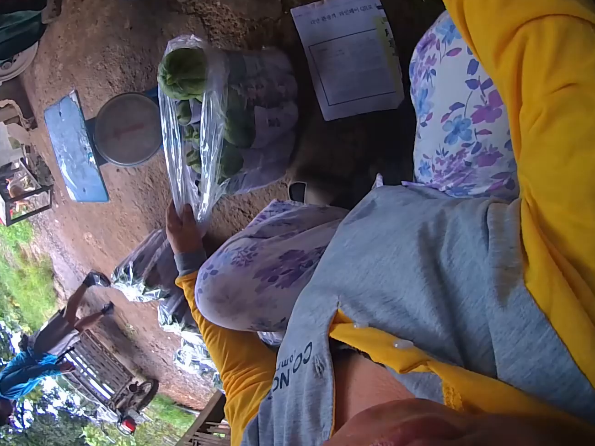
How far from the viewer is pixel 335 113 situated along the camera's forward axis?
608mm

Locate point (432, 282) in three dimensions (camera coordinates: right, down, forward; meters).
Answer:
(0.086, 0.037, 0.161)

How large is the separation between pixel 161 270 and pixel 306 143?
2.073 feet

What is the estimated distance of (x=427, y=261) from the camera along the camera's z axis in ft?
0.56

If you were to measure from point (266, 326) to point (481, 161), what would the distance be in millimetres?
350

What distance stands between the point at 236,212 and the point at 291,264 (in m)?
0.49

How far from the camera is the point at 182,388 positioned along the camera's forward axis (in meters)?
2.35

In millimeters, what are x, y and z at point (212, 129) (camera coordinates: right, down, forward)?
(-121, -137, 381)

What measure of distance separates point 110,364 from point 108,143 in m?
2.40

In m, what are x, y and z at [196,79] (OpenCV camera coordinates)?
(-0.130, -0.195, 0.325)

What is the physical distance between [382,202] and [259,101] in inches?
10.97

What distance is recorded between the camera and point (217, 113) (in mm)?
371

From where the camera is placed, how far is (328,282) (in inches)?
10.28

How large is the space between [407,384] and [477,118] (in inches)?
7.89

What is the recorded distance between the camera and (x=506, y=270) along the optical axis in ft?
0.32

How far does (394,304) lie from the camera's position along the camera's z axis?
185mm

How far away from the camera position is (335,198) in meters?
0.67

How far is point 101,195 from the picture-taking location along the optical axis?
57.1 centimetres

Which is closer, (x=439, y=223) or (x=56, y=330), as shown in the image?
(x=439, y=223)
